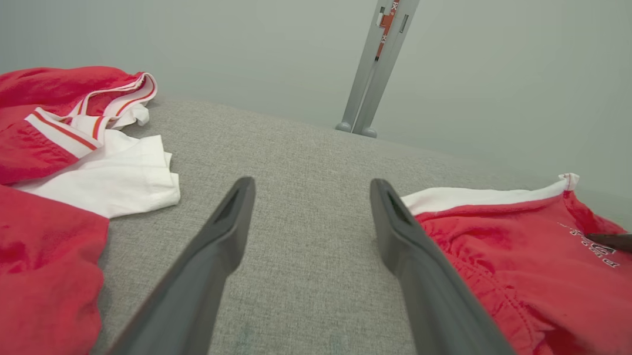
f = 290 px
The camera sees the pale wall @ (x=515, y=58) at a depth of 25 inches.
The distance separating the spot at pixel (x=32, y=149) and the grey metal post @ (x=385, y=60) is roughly 24 inches.
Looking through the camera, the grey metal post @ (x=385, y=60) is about 25 inches away.
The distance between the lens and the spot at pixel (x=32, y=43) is 23 inches.
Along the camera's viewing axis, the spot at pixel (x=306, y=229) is 9 inches out.
